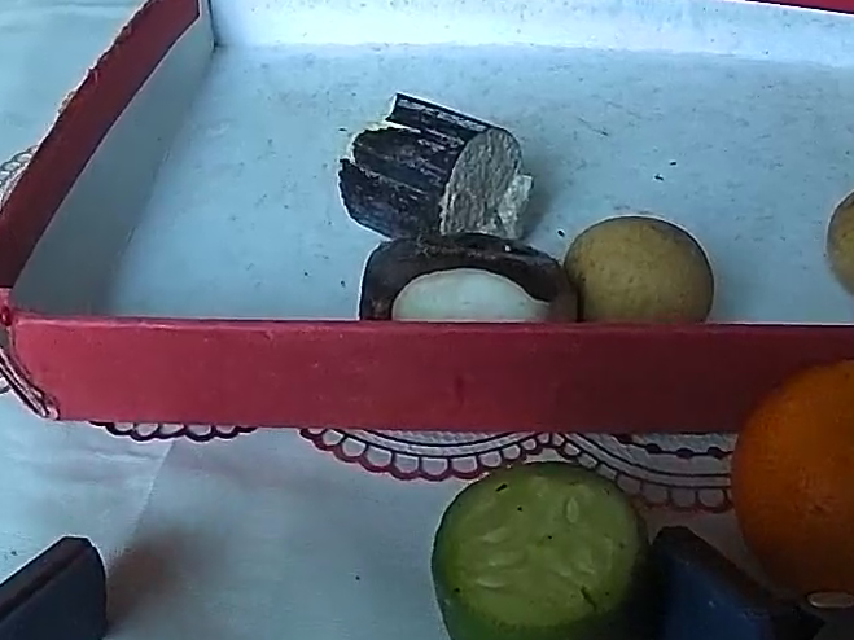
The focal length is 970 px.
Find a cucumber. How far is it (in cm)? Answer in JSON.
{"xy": [541, 548], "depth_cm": 12.4}
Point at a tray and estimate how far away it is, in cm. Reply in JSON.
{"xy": [174, 257], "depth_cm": 23.1}
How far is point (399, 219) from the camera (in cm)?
21.6
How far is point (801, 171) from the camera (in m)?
0.259
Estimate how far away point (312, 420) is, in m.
0.179
